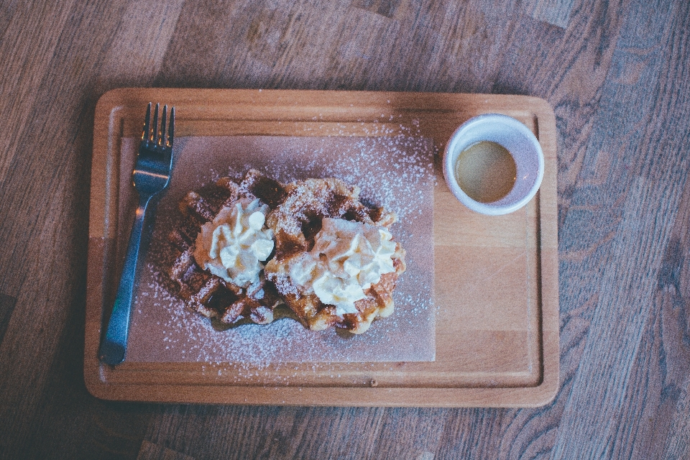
Quick check: how far is the wooden serving tray at column 465, row 261 from the fork at column 146, row 188? A rough figure will do. Say it as you would aloud.
Answer:
two hundred forty-nine millimetres
Depth to the wooden serving tray at column 465, row 261, please. A rough figure will do. Say it as you would aloud.
Answer:
four hundred seventeen millimetres
what depth is the fork at column 146, row 188 at
A rough figure will do. Say it as you would aloud.
Answer:
four hundred twelve millimetres
Judging from the image, how far is the parchment paper at column 287, row 336 from the fork handle at column 123, row 295? A rough figure will do. Say it as you would aloud.
Answer:
one hundred twenty-four millimetres
Please report the distance between the lens and the white ceramic bowl at column 513, row 145. A rough figure will do. Say it as you would aloud.
Answer:
three hundred ninety-seven millimetres
Looking at this photo, what's the depth of pixel column 214, row 285? A rough figure will do. Say it as you would aloud.
Answer:
three hundred ninety-one millimetres
depth from camera for the parchment paper at column 287, row 336
A rough figure will do. Say it as you would aloud.
Answer:
four hundred twelve millimetres
Distance of the fork handle at column 123, row 295 from the lens? A rough figure will do. Say it as you would aloud.
Answer:
four hundred millimetres
